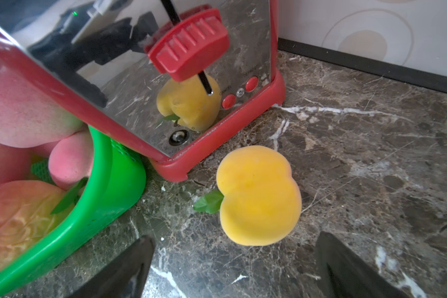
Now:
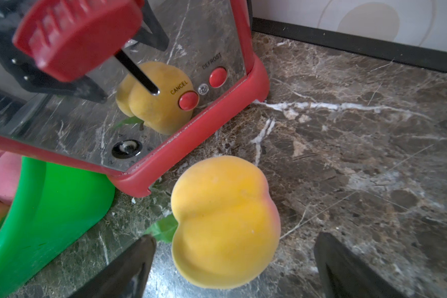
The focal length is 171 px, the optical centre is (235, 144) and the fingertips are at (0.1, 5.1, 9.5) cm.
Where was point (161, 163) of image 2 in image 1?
[199, 152]
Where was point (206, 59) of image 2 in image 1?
[247, 70]
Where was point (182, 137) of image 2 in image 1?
[218, 131]
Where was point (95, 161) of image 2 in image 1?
[155, 146]
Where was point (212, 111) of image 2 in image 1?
[243, 110]
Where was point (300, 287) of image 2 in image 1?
[313, 254]
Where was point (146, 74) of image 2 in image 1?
[207, 78]
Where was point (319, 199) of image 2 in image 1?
[327, 184]
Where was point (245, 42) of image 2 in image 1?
[274, 57]
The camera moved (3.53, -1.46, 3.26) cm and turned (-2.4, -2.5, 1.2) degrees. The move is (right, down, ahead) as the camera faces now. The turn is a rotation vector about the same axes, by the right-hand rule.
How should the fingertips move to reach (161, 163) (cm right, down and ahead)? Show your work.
Match in image 1: (199, 152)
Lens distortion: small
With the camera's turn undone = (199, 152) rotated by (2.4, 2.5, -1.2) degrees = (207, 145)
Shift in x = 207 - 161 = 46 px
Pixels from centre = 207 - 235 = -28 px
Depth = (focal length * move right - pixels from centre * move ahead) / shift = (171 * 3.53 - (-28) * 3.26) / 46 = (603.63 - (-91.28)) / 46 = 694.91 / 46 = 15.1 cm
Right of the camera: about -6.6 cm
Down from the camera: about 1.5 cm
Offset = (right, down, depth) - fingertips = (-6.6, 1.5, 15.1) - (0.1, 5.1, 9.5) = (-6.7, -3.6, 5.6) cm
Between the fingers? no
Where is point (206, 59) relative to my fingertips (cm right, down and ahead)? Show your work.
Match in image 1: (247, 70)
Lens distortion: small
With the camera's turn undone = (247, 70) rotated by (2.4, 2.5, -1.2) degrees = (253, 61)
Shift in x = 253 - 206 = 47 px
Pixels from centre = 253 - 235 = 18 px
Depth = (focal length * move right - pixels from centre * move ahead) / shift = (171 * 3.53 - 18 * 3.26) / 47 = (603.63 - 58.68) / 47 = 544.95 / 47 = 11.6 cm
Right of the camera: about -2.0 cm
Down from the camera: about -5.4 cm
Offset = (right, down, depth) - fingertips = (-2.0, -5.4, 11.6) - (0.1, 5.1, 9.5) = (-2.1, -10.5, 2.1) cm
Between the fingers? no
